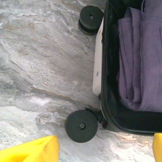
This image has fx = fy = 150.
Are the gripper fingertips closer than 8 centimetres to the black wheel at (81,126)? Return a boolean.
false

